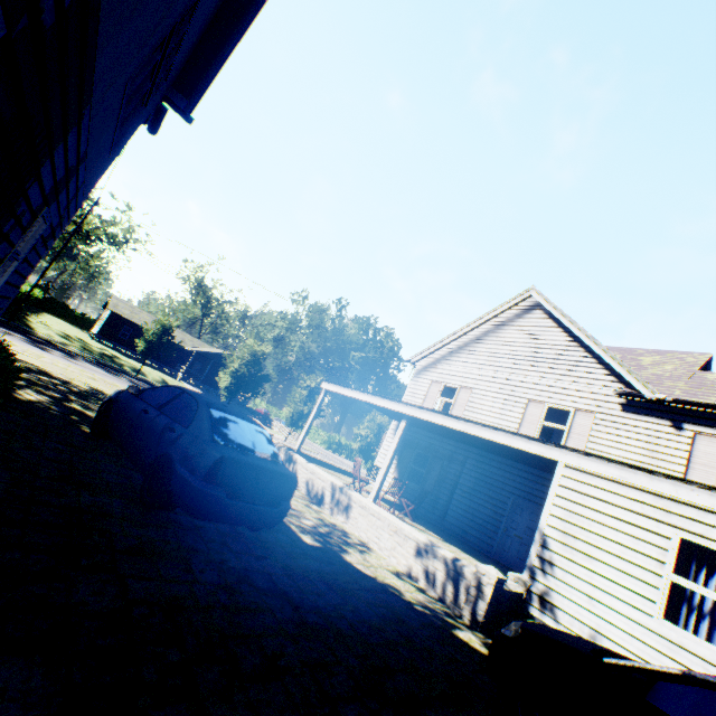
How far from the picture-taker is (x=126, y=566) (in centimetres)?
348

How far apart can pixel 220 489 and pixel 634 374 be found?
13264 millimetres

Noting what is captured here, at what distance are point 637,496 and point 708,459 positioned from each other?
5.55m

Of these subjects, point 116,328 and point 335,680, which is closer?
point 335,680

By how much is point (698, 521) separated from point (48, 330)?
44196mm

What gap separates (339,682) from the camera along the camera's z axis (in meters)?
3.27

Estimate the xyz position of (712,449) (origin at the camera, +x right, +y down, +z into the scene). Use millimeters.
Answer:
(10084, 2597, 10195)

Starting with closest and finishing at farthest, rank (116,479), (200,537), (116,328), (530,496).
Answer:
(200,537) < (116,479) < (530,496) < (116,328)

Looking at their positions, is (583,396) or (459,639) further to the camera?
(583,396)

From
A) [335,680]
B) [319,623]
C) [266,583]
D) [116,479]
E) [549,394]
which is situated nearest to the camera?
[335,680]

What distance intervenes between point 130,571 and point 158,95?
8735 mm

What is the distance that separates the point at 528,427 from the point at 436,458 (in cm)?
415

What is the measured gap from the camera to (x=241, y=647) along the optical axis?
3.13m

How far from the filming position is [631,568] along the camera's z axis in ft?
21.4

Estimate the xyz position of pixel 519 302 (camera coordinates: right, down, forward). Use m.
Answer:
(7.66, -2.62, 16.97)

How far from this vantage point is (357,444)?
114 feet

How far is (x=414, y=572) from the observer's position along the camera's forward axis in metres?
7.59

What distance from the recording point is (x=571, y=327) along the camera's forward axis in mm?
14320

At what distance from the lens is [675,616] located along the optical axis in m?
6.11

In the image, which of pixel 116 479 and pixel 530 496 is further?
pixel 530 496

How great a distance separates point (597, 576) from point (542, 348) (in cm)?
1009

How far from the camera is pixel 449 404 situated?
846 inches

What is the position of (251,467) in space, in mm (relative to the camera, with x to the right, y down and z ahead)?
(-1506, 1538, 5047)
